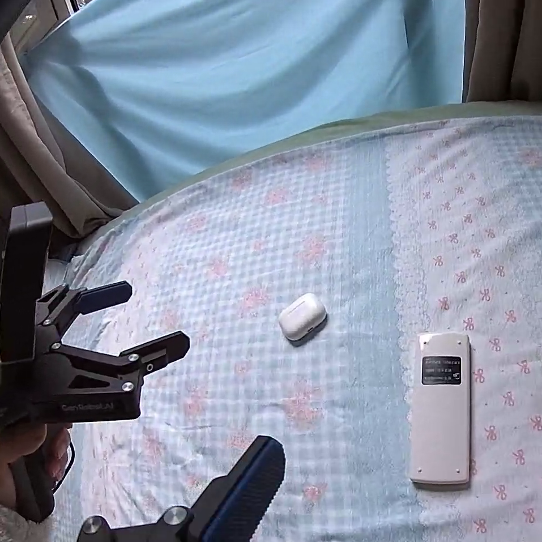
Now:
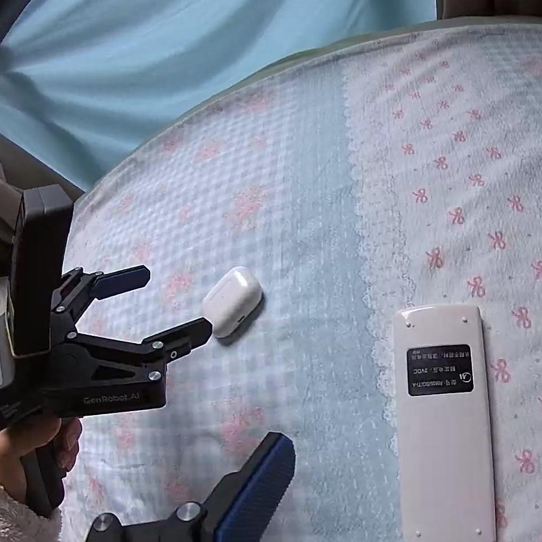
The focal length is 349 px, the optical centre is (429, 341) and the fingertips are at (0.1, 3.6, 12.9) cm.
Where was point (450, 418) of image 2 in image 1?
[445, 400]
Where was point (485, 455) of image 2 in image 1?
[465, 426]
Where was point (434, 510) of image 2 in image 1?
[431, 457]
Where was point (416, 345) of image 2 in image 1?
[428, 355]
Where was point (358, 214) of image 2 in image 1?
[396, 269]
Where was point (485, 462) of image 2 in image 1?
[465, 430]
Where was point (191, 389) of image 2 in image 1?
[264, 374]
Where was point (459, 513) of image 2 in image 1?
[446, 461]
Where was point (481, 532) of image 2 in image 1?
[459, 471]
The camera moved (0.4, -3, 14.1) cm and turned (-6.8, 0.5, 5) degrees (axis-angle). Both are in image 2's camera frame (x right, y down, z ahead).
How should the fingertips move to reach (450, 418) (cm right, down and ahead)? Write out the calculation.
Match in image 1: (445, 400)
Lens distortion: small
Corrected for the turn = (445, 400) rotated by (6.8, -0.5, -5) degrees = (445, 357)
Parallax in y = 357 − 418 = -61 px
Pixels from centre = 357 − 341 = 16 px
Depth = (focal length × move down − pixels from centre × move ahead) / parallax = (349 × (-3) − 16 × 14.1) / (-61) = (-1047 − 225.6) / (-61) = -1272.6 / (-61) = 20.9 cm
Right of the camera = (x − centre x) × depth / focal length = (450 − 429) × 20.9 / 349 = 1.3 cm
Down from the camera = (y − centre y) × depth / focal length = (418 − 341) × 20.9 / 349 = 4.6 cm
Offset = (right, down, depth) − fingertips = (1.3, 4.6, 20.9) − (0.1, 3.6, 12.9) = (1.2, 1.0, 8.0) cm
Between the fingers? no
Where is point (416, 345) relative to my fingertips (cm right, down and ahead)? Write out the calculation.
Match in image 1: (428, 355)
Lens distortion: small
Corrected for the turn = (428, 355) rotated by (6.8, -0.5, -5) degrees = (424, 314)
Parallax in y = 314 − 345 = -31 px
Pixels from centre = 314 − 341 = -27 px
Depth = (focal length × move down − pixels from centre × move ahead) / parallax = (349 × (-3) − (-27) × 14.1) / (-31) = (-1047 − (-380.7)) / (-31) = -666.3 / (-31) = 21.5 cm
Right of the camera = (x − centre x) × depth / focal length = (416 − 429) × 21.5 / 349 = -0.8 cm
Down from the camera = (y − centre y) × depth / focal length = (345 − 341) × 21.5 / 349 = 0.2 cm
Offset = (right, down, depth) − fingertips = (-0.8, 0.2, 21.5) − (0.1, 3.6, 12.9) = (-0.9, -3.4, 8.6) cm
Between the fingers? no
